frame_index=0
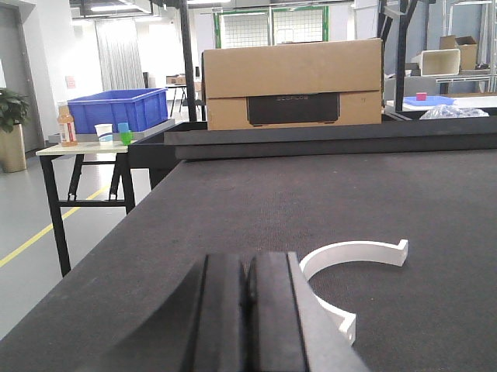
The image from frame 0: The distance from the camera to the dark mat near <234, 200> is 28.2 in.
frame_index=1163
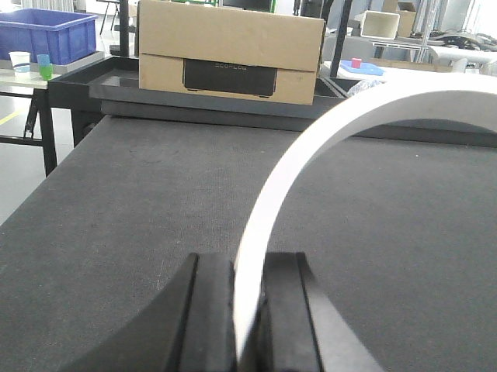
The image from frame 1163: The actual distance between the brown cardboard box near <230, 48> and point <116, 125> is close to 13.5 in.
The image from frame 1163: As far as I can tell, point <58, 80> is 53.4 in from the camera.
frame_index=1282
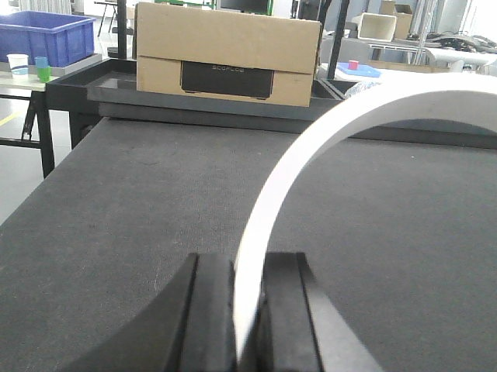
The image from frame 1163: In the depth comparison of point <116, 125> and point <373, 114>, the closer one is point <373, 114>.
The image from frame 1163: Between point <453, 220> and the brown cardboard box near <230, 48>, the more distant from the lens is the brown cardboard box near <230, 48>.
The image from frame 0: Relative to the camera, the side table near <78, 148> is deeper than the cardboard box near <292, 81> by 21.3 in.
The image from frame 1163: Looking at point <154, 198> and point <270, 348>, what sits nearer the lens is point <270, 348>.
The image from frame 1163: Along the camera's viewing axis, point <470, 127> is 39.9 in out.
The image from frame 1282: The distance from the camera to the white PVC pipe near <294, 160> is 4.6 in.
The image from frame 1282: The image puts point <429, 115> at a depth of 5.9 in.
